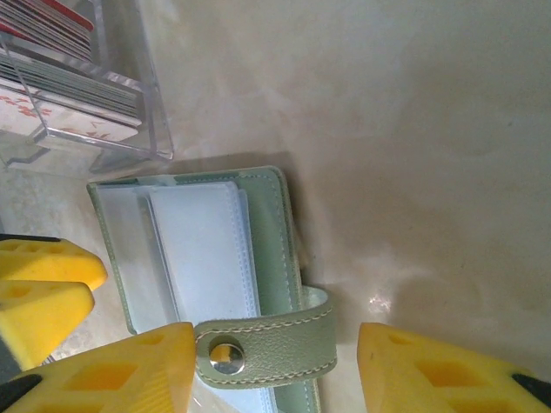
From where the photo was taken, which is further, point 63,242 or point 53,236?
point 53,236

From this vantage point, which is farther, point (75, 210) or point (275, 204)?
point (75, 210)

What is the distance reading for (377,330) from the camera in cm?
8.3

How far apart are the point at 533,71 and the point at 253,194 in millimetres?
73

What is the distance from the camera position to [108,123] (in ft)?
0.47

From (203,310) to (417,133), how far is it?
0.352 ft

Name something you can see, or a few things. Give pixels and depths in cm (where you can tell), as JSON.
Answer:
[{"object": "credit cards", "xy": [48, 29], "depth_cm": 12.5}, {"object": "clear box", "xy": [146, 103]}, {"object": "snap strap", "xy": [265, 342], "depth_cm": 9.0}]

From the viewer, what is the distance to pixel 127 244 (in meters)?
0.18

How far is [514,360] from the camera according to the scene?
7.5 cm

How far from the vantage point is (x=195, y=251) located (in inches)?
5.29

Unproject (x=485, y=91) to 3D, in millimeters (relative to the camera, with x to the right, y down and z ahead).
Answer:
(41, -23, 67)

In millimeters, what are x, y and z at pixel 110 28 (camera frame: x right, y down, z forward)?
(-69, -75, 142)

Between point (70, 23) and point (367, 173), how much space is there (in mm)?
127

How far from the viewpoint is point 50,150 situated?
0.546ft

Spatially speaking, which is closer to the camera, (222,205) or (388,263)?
(388,263)

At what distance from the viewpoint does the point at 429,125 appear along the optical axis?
0.08 m

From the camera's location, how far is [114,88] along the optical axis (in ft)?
0.46

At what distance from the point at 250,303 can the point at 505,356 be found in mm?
73
